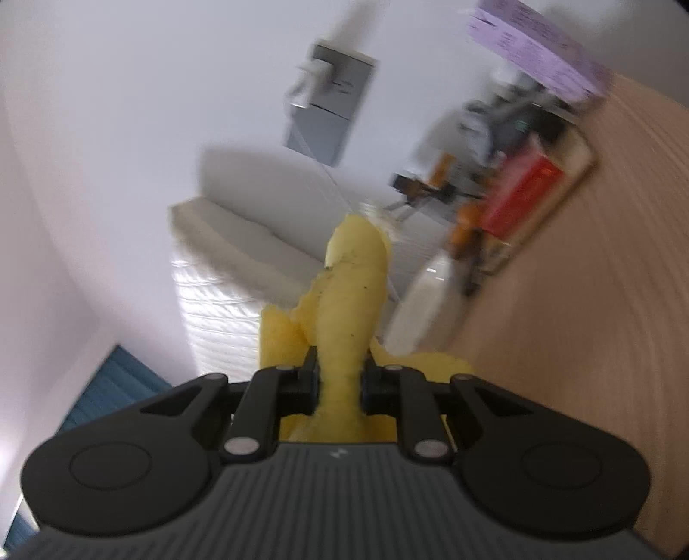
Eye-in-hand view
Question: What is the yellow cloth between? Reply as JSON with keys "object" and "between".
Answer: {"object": "yellow cloth", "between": "the gripper's black jaws"}

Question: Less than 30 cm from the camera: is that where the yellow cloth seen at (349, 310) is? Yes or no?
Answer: Yes

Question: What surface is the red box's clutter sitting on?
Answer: It is on a brown wood-grain tabletop against a white wall.

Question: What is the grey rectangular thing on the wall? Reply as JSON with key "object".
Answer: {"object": "wall outlet"}

